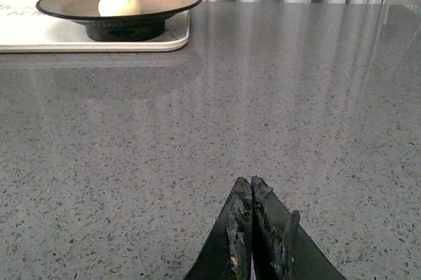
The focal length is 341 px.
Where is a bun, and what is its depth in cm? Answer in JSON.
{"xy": [118, 3], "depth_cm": 44.9}
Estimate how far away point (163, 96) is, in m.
0.335
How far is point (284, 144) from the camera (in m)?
0.270
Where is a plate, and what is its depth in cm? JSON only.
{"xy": [69, 5], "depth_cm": 49.2}
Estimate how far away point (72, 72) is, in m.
0.380
